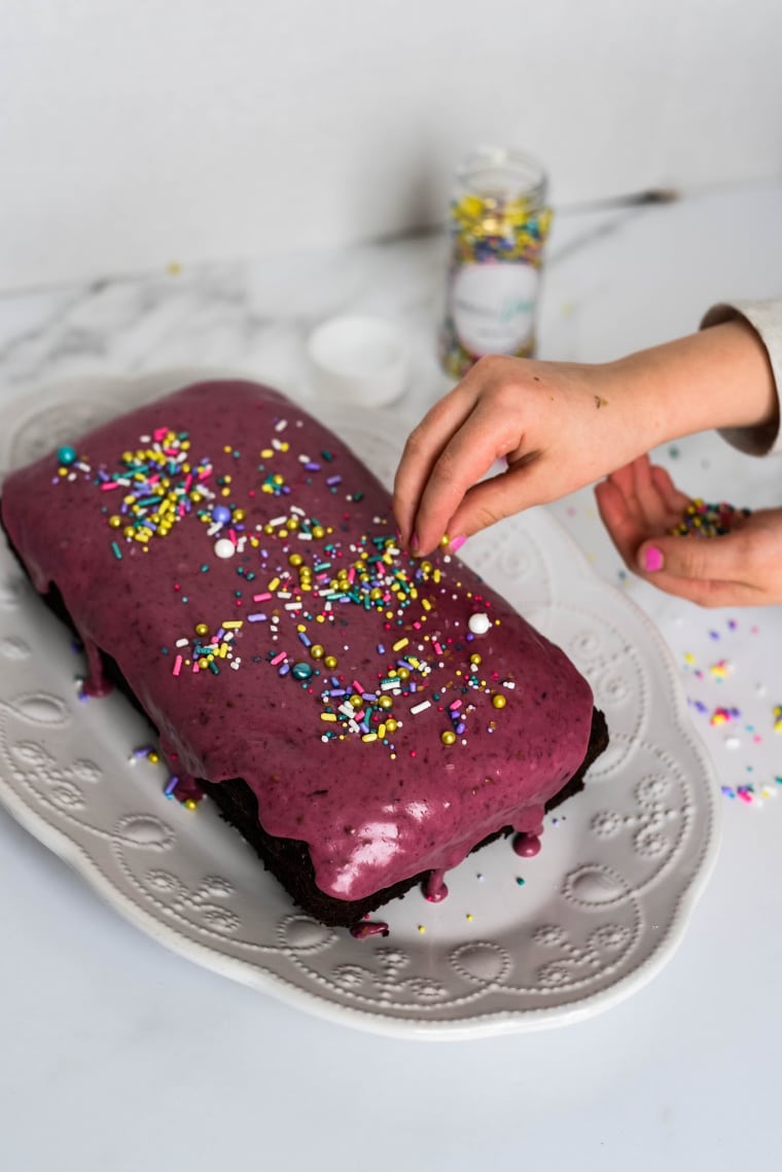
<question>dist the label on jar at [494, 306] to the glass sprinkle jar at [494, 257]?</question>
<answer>1.0 in</answer>
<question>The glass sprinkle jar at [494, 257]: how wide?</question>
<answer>2.0 in</answer>
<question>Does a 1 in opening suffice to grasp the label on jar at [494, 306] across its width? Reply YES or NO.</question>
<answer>NO</answer>
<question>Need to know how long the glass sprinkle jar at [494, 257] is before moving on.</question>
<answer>4.9 in</answer>
